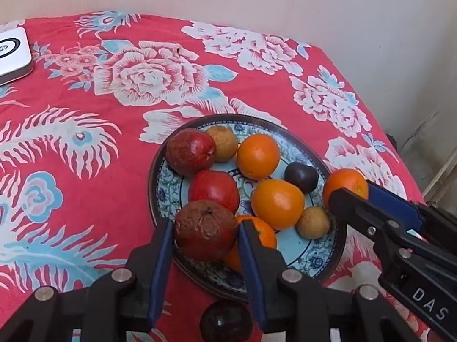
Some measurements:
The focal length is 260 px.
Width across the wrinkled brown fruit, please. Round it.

1 inch

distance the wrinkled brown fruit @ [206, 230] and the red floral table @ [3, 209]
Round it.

5 inches

